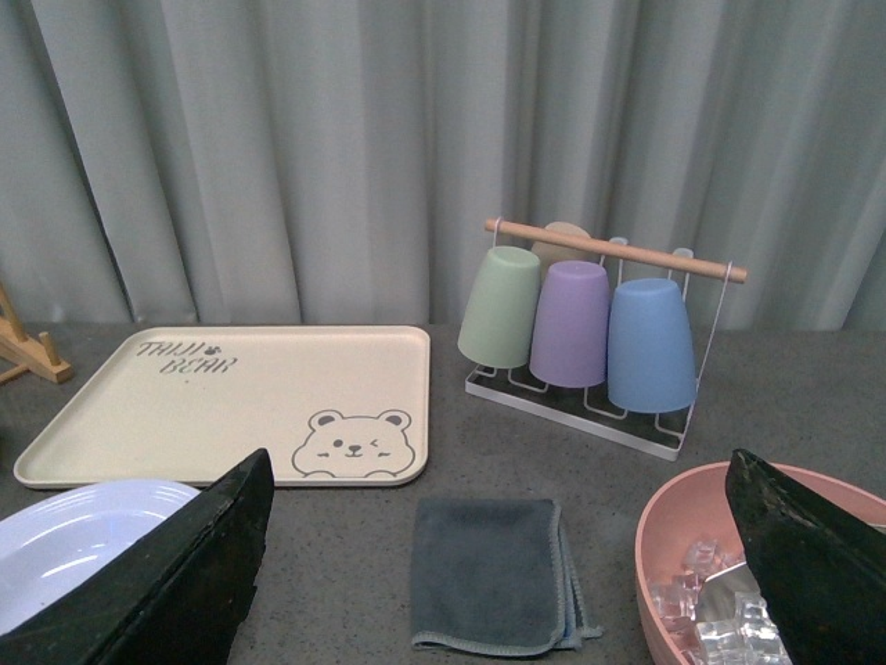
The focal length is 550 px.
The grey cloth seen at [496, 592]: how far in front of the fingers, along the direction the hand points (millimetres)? 173 millimetres
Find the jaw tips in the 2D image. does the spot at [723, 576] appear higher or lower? lower
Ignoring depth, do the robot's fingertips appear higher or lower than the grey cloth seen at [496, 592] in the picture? higher
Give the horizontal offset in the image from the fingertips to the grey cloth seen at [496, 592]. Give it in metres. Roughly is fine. right by 0.03 metres
